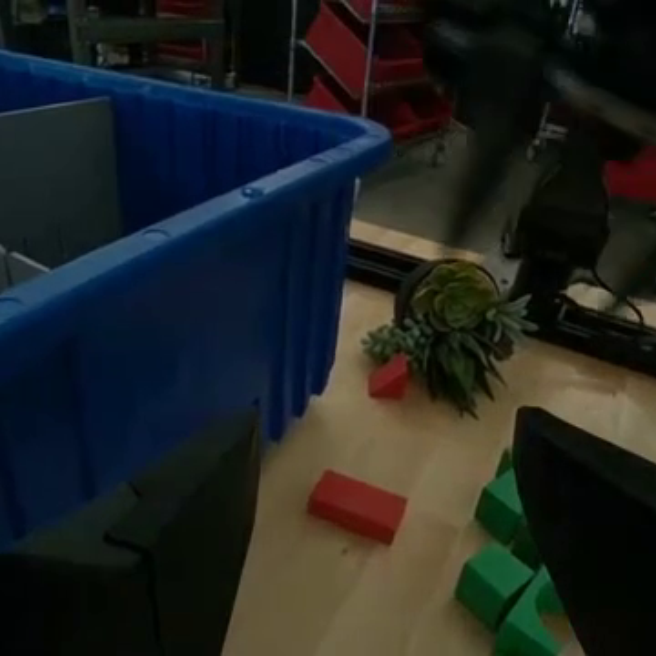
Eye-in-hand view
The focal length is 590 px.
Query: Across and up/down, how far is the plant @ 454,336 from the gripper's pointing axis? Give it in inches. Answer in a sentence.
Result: The in-plane displacement from the gripper axis to the plant @ 454,336 amounts to 3.5 inches right and 4.8 inches down.
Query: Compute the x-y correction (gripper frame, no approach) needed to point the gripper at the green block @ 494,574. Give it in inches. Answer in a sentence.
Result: To center the green block @ 494,574 on the tool axis, the gripper moves 3.1 inches right and 7.4 inches down.
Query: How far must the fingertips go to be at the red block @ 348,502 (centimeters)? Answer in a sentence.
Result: The red block @ 348,502 lies roughly 29.3 centimeters from the fingertips.
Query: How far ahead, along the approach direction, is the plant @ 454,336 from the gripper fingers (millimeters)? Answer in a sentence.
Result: The fingertips would draw level with the plant @ 454,336 after a forward move of 388 millimeters.
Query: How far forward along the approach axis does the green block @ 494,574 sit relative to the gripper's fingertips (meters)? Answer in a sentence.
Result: Projected onto the approach axis, the distance from the fingertips to the green block @ 494,574 comes to 0.171 meters.
